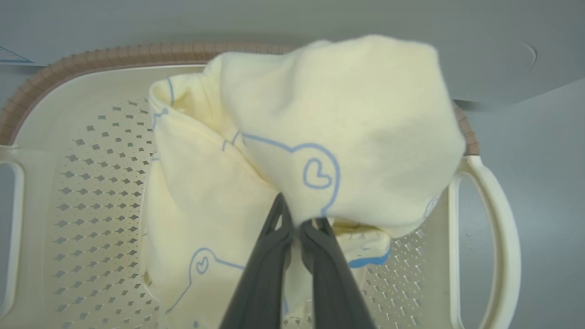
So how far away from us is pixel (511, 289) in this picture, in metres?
Roughly 0.106 m from the viewpoint.
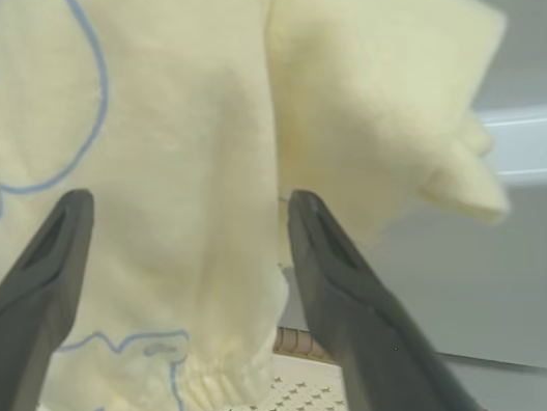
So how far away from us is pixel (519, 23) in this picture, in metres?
Roughly 0.124 m from the viewpoint.
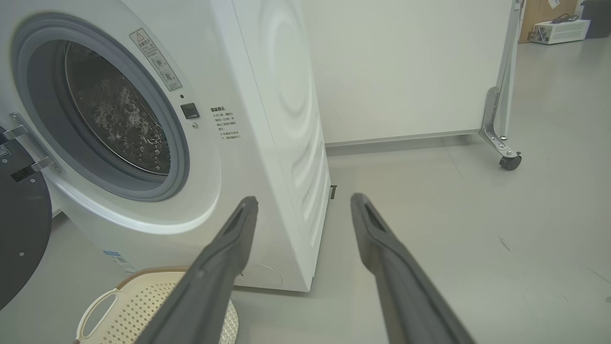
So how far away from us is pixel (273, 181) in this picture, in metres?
Roughly 0.366 m from the viewpoint.
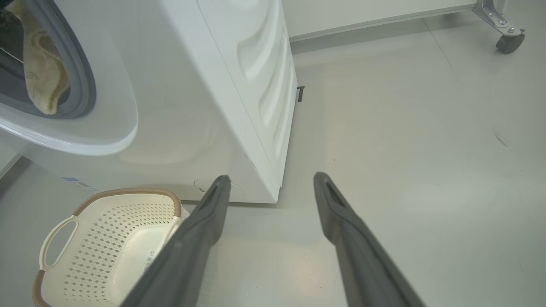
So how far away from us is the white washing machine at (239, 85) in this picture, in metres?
Roughly 0.281 m from the viewpoint.
